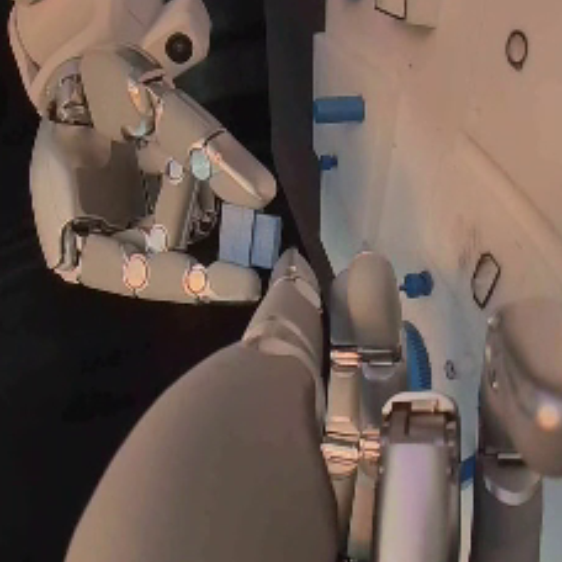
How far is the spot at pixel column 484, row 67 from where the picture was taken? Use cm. 12.3
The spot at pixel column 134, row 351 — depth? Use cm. 82.5
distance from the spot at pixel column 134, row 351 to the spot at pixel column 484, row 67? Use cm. 87.8
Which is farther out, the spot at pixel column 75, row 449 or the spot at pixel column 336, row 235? spot at pixel column 75, row 449
